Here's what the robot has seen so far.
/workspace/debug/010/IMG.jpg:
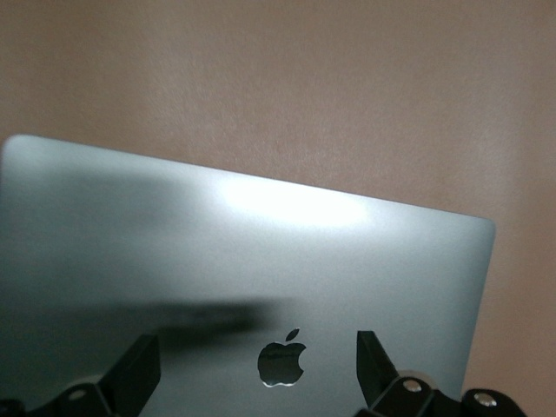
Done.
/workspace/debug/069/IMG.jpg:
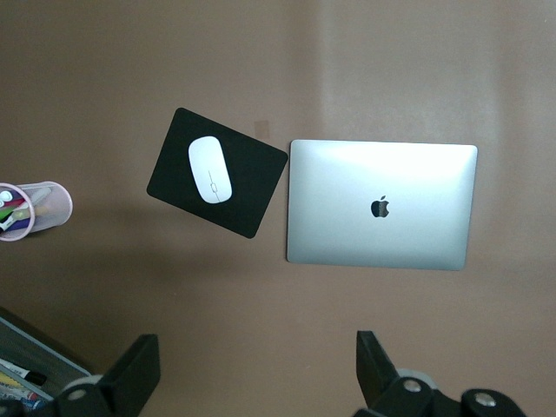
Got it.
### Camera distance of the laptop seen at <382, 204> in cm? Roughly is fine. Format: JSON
{"value_cm": 56}

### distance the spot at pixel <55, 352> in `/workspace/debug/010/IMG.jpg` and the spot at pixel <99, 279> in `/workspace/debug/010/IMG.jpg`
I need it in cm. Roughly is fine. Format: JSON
{"value_cm": 4}

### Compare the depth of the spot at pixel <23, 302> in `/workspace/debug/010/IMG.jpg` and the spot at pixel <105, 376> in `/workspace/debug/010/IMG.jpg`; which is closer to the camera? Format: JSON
{"value": "spot at pixel <105, 376> in `/workspace/debug/010/IMG.jpg`"}

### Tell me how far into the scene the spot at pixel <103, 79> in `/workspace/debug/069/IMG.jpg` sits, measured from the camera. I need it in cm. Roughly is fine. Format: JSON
{"value_cm": 56}

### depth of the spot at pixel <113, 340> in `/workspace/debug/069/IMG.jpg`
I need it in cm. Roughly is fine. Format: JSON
{"value_cm": 64}

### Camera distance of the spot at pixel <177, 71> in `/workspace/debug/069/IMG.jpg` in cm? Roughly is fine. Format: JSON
{"value_cm": 56}

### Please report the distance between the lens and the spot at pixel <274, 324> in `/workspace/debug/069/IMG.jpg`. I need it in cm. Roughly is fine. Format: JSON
{"value_cm": 61}

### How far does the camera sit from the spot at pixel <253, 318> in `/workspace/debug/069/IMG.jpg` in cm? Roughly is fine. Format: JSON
{"value_cm": 61}

